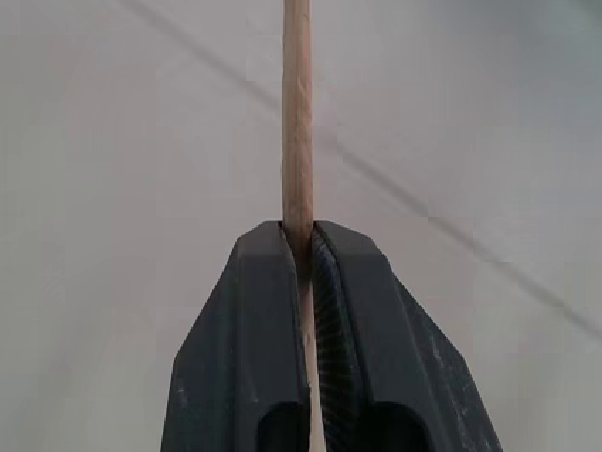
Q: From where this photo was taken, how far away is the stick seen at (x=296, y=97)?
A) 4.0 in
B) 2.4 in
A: A
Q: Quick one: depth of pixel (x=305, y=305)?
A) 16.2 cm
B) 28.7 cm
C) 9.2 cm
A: C
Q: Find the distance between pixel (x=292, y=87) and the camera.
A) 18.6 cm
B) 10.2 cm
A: B
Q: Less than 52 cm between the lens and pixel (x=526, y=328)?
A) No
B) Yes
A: B
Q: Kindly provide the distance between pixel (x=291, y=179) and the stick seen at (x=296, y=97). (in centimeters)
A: 1.6 cm
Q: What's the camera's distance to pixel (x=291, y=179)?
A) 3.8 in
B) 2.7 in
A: A
